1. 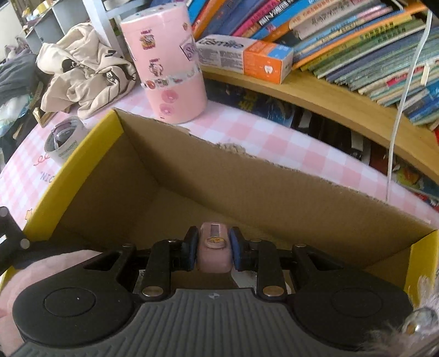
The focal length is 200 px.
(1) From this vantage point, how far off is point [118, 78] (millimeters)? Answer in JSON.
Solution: {"answer_mm": 321}
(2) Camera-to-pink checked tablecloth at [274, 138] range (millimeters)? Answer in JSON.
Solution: {"answer_mm": 251}
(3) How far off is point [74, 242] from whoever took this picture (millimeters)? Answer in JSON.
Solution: {"answer_mm": 139}
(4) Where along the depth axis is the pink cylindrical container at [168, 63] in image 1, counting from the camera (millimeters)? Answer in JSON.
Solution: {"answer_mm": 203}
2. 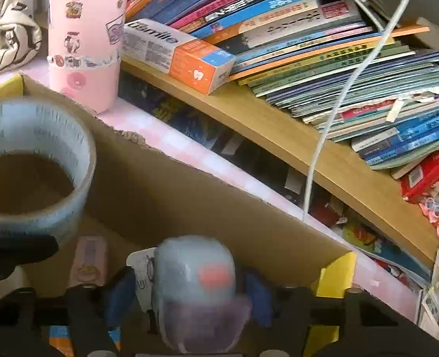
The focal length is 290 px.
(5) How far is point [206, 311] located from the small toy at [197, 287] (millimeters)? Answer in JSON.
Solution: {"answer_mm": 11}
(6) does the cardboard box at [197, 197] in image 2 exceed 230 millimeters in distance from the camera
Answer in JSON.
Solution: {"answer": false}
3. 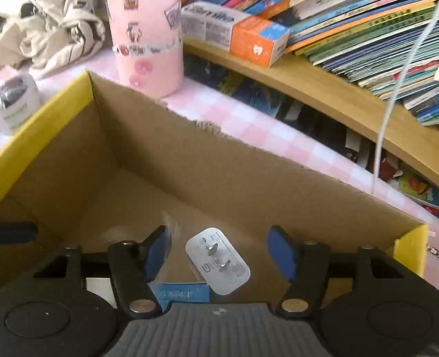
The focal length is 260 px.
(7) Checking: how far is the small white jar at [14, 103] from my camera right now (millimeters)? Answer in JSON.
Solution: {"answer_mm": 240}
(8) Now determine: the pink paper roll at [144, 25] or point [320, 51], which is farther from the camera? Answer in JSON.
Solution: {"answer": "point [320, 51]"}
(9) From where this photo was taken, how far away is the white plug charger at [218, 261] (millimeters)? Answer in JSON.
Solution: {"answer_mm": 210}
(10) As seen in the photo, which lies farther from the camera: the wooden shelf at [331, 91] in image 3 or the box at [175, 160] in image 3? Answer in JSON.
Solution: {"answer": "wooden shelf"}
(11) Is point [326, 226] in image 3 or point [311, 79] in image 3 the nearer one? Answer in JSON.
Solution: {"answer": "point [326, 226] in image 3"}
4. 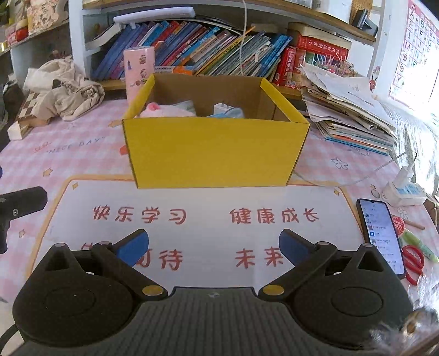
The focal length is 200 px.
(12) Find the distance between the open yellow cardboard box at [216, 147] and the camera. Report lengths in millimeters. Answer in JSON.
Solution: {"answer_mm": 259}
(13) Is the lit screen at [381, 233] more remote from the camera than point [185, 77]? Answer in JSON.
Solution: {"answer": false}
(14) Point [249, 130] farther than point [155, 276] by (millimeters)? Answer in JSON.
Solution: {"answer_mm": 35}
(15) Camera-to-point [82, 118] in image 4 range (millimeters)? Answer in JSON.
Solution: {"answer_mm": 464}
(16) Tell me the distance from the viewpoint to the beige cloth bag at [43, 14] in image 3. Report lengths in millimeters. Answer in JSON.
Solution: {"answer_mm": 293}
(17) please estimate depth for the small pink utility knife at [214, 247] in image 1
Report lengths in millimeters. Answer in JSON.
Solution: {"answer_mm": 118}
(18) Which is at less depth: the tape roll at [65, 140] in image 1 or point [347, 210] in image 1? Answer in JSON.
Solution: {"answer": "point [347, 210] in image 1"}
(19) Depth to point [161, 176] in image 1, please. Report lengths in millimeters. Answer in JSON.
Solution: {"answer_mm": 200}
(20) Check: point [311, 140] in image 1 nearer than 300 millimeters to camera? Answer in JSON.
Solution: {"answer": true}
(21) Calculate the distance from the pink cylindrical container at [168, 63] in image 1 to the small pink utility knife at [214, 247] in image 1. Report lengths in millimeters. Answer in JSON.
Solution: {"answer_mm": 203}
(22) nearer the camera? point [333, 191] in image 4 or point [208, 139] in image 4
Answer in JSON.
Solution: {"answer": "point [208, 139] in image 4"}
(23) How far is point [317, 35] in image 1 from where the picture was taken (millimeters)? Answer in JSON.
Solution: {"answer_mm": 198}
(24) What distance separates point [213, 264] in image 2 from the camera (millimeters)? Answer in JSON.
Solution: {"answer_mm": 116}
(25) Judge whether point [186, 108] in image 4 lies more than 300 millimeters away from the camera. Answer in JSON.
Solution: {"answer": true}
